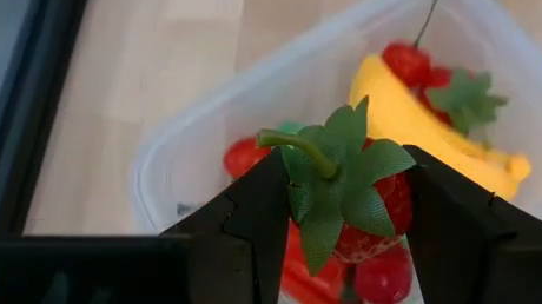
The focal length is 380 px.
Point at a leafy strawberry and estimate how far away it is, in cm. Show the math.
Position in the image: (464, 99)
Opposite edges: (451, 77), (486, 124)
Apparent size = √((486 - 451)² + (124 - 77)²) = 59 px
True size ≈ 2.7 cm
Depth = focal length · true size / apparent size = 380 · 2.7 / 59 = 17.4 cm
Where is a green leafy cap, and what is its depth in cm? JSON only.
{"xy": [336, 171], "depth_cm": 9.1}
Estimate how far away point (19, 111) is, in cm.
20.0
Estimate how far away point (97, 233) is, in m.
0.194
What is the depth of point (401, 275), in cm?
14.5
